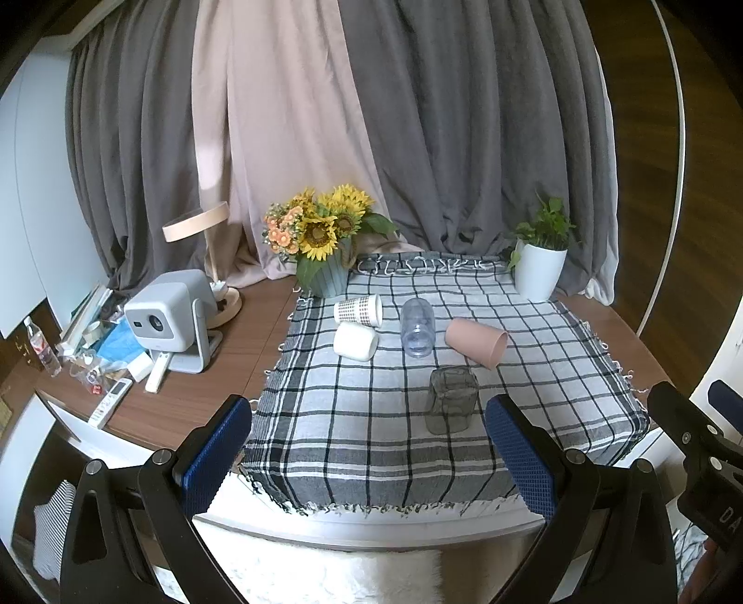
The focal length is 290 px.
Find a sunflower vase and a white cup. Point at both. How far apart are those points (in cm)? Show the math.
Sunflower vase: pixel (325, 242), depth ≈ 57.1 cm
White cup: pixel (355, 340), depth ≈ 50.3 cm
Offset in the image plane ≈ 20.6 cm
Depth offset = 57.1 - 50.3 = 6.8 cm
Total distance = √(offset in the image plane² + depth offset²) = √(20.6² + 6.8²) = 21.7 cm
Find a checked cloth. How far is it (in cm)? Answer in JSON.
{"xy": [372, 418], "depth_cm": 42.2}
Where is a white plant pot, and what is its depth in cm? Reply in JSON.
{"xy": [539, 274], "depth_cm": 61.3}
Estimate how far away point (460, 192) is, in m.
0.69
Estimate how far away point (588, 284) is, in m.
0.65
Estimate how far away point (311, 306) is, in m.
0.70
